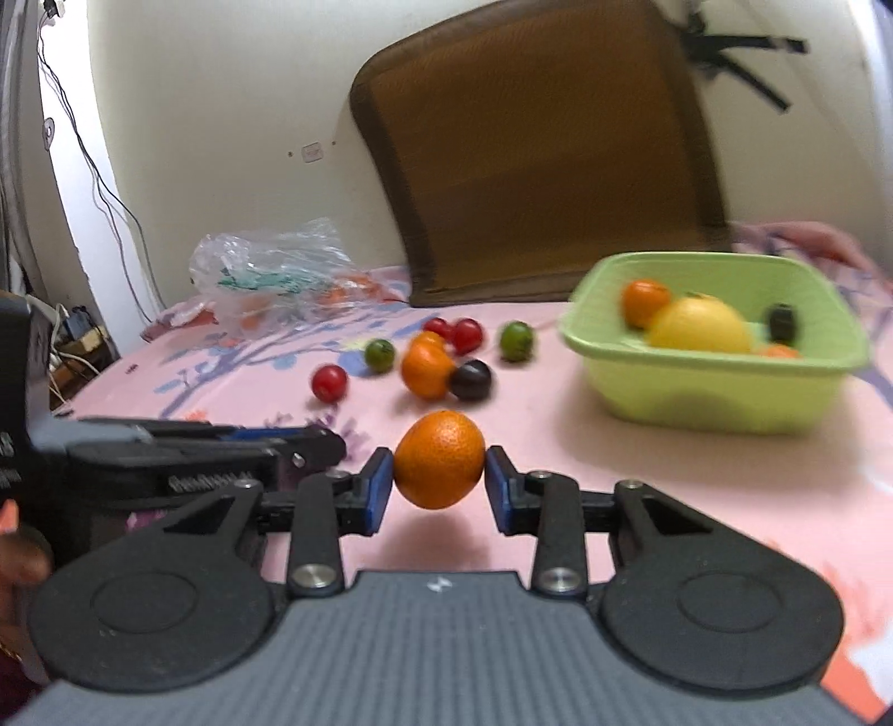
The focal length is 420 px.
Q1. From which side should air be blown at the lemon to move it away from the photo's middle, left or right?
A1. left

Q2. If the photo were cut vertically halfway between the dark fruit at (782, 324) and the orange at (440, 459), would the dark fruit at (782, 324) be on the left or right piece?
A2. right

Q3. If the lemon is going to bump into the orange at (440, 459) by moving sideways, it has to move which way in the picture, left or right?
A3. left

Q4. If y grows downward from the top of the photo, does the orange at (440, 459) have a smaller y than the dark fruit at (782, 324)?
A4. no

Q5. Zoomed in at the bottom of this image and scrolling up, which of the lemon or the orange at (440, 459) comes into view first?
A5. the orange

